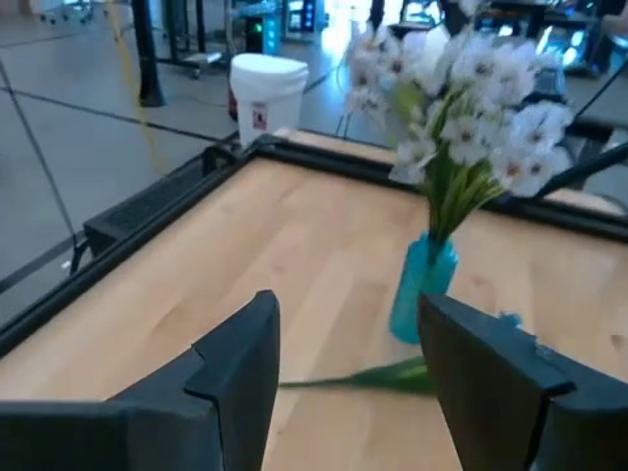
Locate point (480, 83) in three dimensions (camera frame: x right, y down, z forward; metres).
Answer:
(0.119, -0.109, 0.304)

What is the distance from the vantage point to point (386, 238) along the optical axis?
2.273 ft

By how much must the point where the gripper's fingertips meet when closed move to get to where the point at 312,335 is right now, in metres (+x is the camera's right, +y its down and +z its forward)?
(-0.011, 0.101, 0.401)

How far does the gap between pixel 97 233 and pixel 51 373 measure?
2.792ft

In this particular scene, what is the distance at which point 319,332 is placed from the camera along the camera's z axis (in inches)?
20.24

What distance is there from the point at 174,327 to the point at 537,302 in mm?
489

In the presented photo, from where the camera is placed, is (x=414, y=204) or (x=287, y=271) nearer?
(x=287, y=271)

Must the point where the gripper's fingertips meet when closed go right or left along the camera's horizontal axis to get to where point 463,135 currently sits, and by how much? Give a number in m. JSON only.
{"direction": "right", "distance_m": 0.103}

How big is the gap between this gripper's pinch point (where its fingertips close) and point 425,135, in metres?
0.251

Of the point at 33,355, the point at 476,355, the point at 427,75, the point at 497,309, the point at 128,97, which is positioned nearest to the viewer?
the point at 476,355

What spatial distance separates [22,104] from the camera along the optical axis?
358.8 centimetres

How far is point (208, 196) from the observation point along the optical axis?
755 millimetres

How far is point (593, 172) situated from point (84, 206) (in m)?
2.466

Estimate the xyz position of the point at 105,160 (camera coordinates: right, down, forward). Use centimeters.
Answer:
(-143.2, -51.6, 287.6)

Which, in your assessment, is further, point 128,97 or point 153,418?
point 128,97

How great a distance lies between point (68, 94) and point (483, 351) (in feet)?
15.101

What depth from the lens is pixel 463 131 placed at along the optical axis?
0.315 meters

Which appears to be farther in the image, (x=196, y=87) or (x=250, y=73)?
(x=196, y=87)

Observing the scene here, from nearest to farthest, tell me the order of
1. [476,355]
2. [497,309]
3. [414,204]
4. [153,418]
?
[153,418] < [476,355] < [497,309] < [414,204]

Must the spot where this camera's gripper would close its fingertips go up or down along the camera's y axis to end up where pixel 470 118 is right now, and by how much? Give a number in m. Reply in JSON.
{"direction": "up", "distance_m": 0.105}

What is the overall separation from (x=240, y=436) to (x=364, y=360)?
438mm

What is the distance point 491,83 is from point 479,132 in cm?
3.5

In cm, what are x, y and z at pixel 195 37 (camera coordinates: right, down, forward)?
(-139.5, -233.4, 496.4)

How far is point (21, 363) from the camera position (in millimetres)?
441

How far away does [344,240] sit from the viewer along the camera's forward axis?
67.9cm

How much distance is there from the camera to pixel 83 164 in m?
2.794

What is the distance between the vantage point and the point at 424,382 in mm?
449
